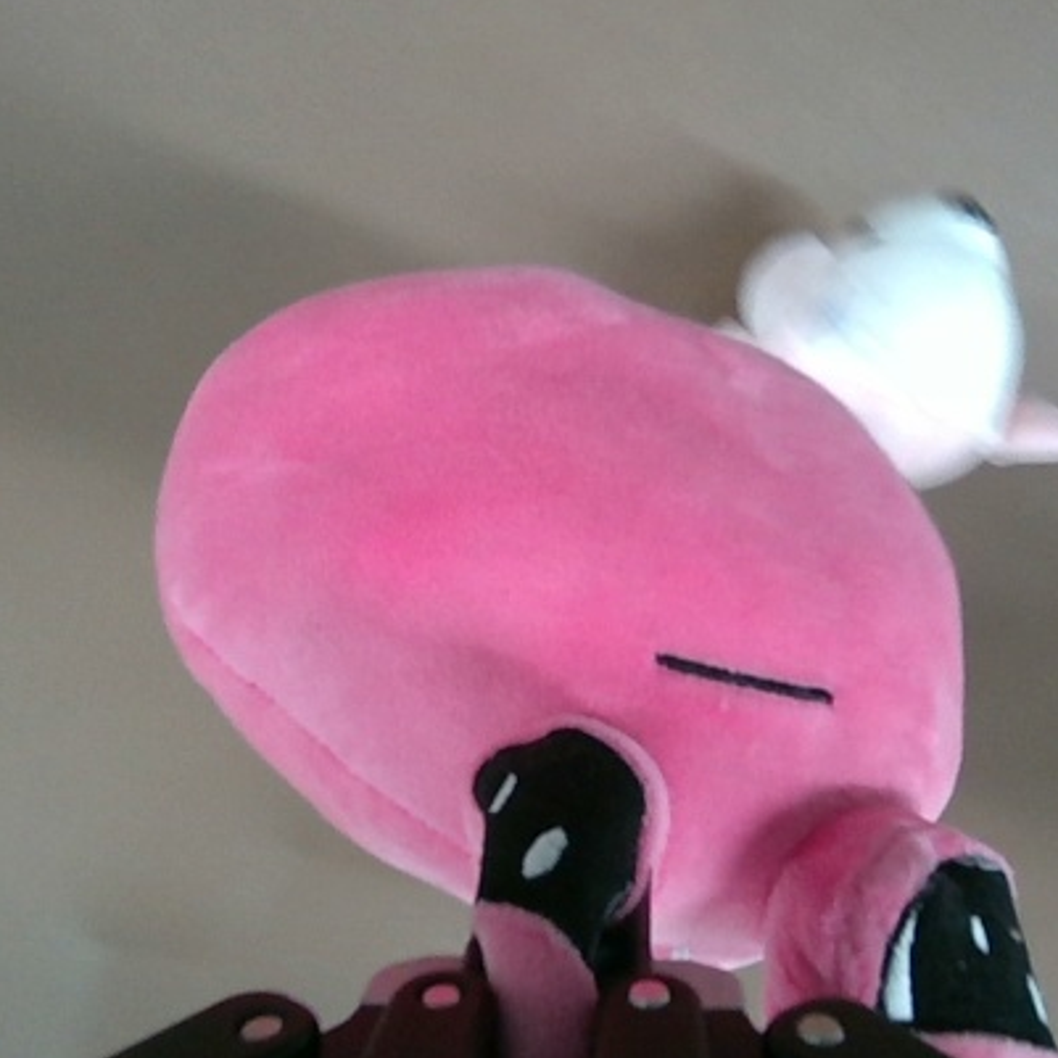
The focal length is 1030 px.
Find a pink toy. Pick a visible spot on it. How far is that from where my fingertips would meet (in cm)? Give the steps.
Where the fingertips would meet: at (569, 957), depth ≈ 16.4 cm
Pink toy: at (568, 597), depth ≈ 18.2 cm
Forward = object depth - fingertip depth = 18.2 - 16.4 = 1.8 cm
Right of the fingertips ≈ -0.1 cm
Down from the fingertips ≈ -5.7 cm
Distance = sqrt(forward^2 + right^2 + down^2) = sqrt(1.8^2 + (-0.1)^2 + (-5.7)^2) = 6.0 cm
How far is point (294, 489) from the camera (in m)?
0.192
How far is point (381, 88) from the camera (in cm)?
46.0
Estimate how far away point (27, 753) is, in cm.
57.6
